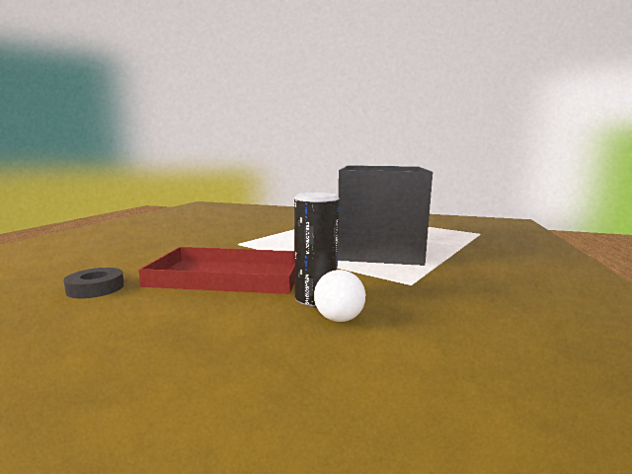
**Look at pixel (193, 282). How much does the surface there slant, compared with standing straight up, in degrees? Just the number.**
0

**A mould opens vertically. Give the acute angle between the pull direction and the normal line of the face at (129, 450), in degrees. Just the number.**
0

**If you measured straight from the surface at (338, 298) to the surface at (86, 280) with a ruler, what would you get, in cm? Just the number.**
33.1

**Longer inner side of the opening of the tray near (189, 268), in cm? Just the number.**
20.2

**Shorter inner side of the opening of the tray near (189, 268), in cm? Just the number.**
11.4

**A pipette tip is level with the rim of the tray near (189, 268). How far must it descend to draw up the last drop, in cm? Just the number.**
2.3

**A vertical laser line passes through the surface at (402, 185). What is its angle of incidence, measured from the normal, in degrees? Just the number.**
90

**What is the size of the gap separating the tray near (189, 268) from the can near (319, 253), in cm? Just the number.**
1.2

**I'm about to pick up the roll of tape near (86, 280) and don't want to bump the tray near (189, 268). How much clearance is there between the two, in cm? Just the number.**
2.3

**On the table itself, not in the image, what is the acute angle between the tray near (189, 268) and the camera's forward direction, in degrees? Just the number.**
84

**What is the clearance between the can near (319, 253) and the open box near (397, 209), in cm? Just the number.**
14.2

